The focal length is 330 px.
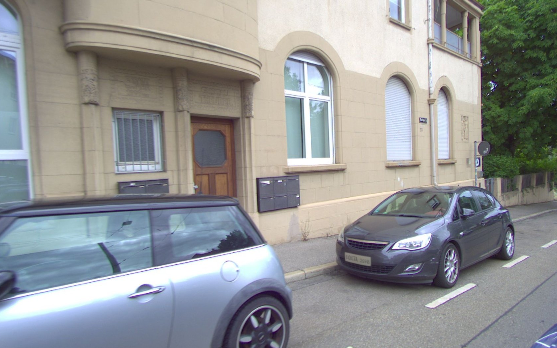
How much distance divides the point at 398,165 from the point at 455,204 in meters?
5.09

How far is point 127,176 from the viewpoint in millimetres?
5201

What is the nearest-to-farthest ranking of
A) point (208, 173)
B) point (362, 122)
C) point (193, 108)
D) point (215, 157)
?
point (193, 108) → point (208, 173) → point (215, 157) → point (362, 122)

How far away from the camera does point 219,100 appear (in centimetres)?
625

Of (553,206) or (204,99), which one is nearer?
(204,99)

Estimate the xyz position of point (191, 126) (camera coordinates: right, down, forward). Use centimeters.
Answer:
(-162, -85, 619)

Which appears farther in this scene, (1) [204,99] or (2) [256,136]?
(2) [256,136]

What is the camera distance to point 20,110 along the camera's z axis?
4.65 m

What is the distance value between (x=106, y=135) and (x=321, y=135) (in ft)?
17.6

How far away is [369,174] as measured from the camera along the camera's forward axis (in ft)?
30.4

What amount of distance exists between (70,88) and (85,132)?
0.63 meters

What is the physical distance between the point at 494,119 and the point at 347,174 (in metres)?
13.0

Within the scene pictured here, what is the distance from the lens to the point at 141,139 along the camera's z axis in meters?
5.50

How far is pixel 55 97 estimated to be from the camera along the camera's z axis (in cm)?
459

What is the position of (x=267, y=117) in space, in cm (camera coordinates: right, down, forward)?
(-22, -116, 697)

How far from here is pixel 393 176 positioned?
33.0 feet

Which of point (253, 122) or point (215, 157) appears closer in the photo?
point (253, 122)

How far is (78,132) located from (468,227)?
596cm

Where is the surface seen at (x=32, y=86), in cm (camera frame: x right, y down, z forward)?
(-329, -113, 446)

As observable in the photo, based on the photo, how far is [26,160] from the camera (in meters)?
4.68

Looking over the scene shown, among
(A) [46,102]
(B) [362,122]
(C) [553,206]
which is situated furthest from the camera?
(C) [553,206]

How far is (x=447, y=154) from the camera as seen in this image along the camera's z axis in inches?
483

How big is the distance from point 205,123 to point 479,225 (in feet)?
16.8
